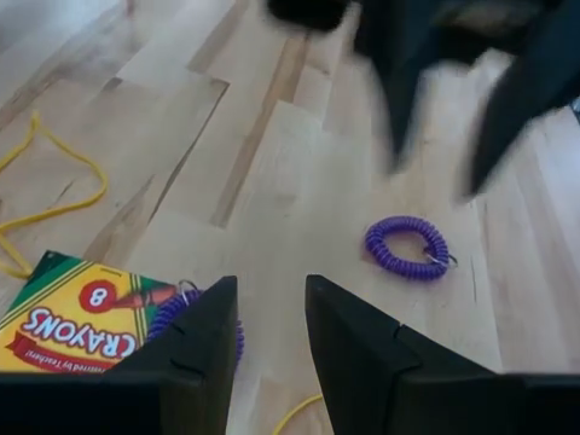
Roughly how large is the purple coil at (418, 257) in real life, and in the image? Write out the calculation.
Real size: about 5.0 cm
Edges: (381, 221), (438, 277)
Size in the image = sqrt((438 - 381)^2 + (277 - 221)^2) = 80 px
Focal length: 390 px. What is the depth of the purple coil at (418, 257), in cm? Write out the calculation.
Depth = focal length * real size / size in the image = 390 * 5.0 / 80 = 24.4 cm
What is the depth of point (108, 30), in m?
0.359
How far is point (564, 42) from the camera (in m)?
0.130
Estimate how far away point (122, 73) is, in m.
0.323
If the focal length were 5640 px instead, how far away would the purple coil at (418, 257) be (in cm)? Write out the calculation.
Depth = focal length * real size / size in the image = 5640 * 5.0 / 80 = 352.5 cm
